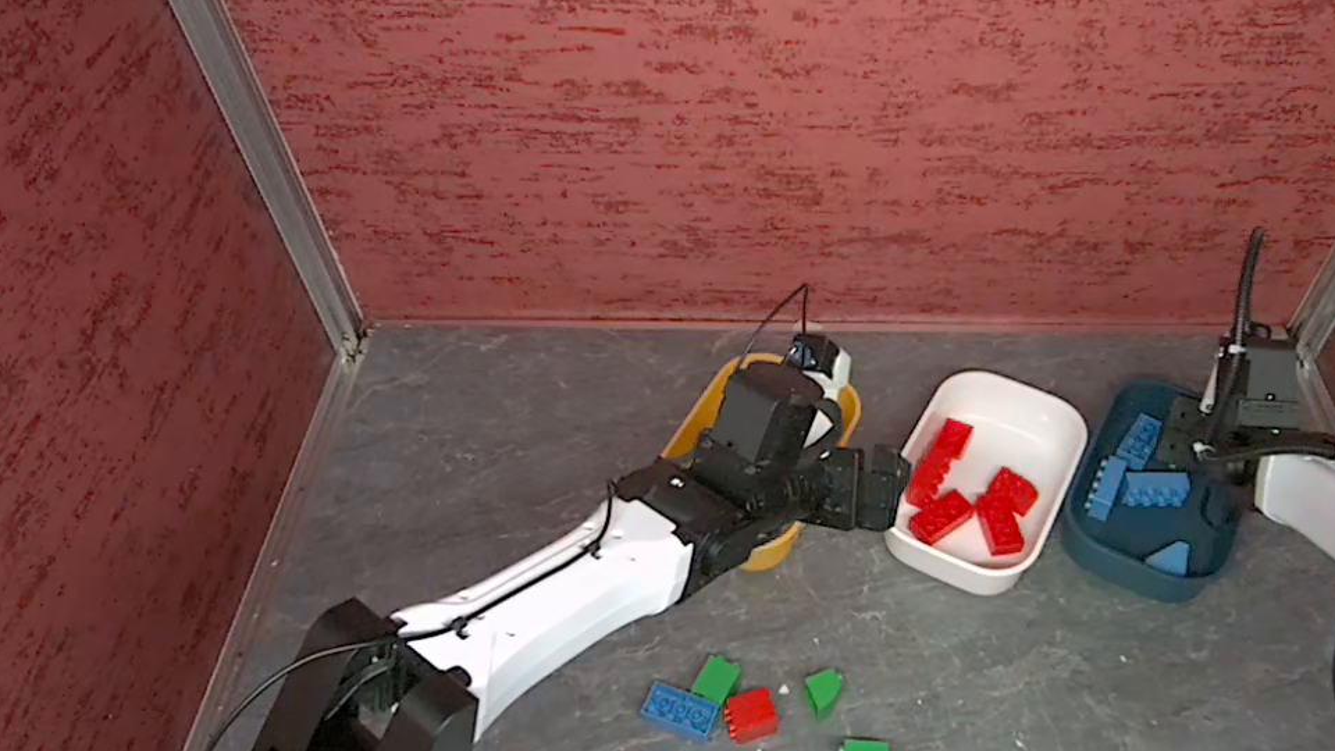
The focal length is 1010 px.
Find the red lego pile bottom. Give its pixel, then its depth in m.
(753, 716), 0.918 m
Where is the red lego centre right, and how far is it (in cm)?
(939, 520), 104.4 cm
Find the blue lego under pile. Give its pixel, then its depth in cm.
(690, 718), 91.0 cm
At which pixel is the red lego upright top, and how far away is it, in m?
(1010, 497), 1.060 m
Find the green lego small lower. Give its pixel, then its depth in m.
(823, 691), 0.916 m
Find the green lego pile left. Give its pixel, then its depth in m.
(715, 676), 0.922 m
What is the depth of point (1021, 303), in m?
1.25
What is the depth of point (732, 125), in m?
1.05
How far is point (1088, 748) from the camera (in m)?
0.91
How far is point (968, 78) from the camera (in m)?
1.00
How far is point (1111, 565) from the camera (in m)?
0.97
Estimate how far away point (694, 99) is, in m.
1.02
